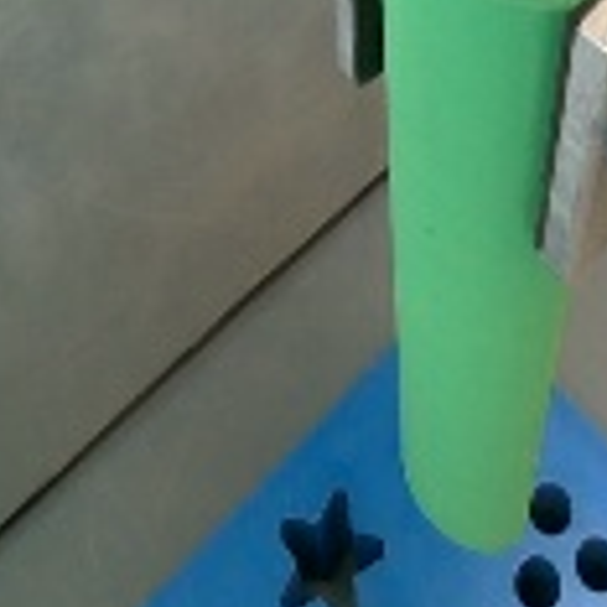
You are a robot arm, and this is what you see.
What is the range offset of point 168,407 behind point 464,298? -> ~29.5 centimetres.
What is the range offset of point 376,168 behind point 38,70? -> ~6.9 centimetres.
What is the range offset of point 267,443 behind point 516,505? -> ~21.9 centimetres.
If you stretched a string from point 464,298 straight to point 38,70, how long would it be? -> ~32.4 centimetres.
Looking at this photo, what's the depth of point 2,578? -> ~42.2 centimetres.
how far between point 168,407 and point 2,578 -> ~10.0 centimetres.
